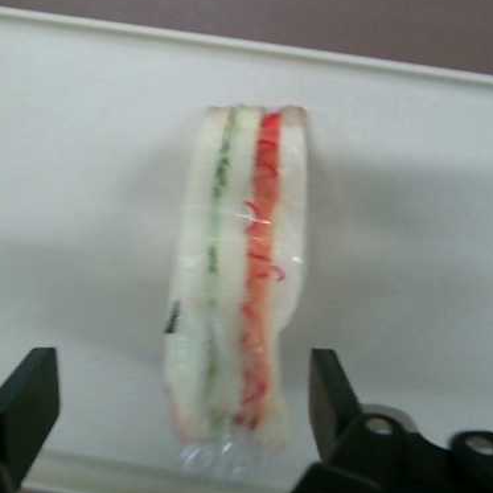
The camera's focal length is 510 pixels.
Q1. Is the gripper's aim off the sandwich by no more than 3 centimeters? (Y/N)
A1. Y

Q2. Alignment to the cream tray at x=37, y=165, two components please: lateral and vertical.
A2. 8.4 centimeters left and 5.2 centimeters up

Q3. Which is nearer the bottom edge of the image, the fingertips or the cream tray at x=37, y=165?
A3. the fingertips

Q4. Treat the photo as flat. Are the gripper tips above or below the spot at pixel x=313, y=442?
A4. above

